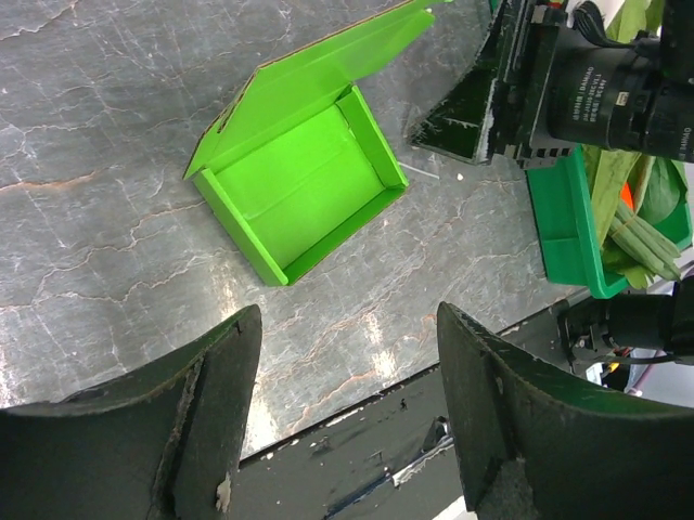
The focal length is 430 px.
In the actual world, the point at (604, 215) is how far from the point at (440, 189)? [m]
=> 0.17 m.
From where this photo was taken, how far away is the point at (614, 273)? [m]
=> 0.44 m.
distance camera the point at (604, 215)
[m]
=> 0.41 m.
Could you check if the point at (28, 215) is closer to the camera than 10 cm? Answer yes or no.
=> No.
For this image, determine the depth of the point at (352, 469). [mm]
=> 304 mm.
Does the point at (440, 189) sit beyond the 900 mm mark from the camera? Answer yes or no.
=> No.
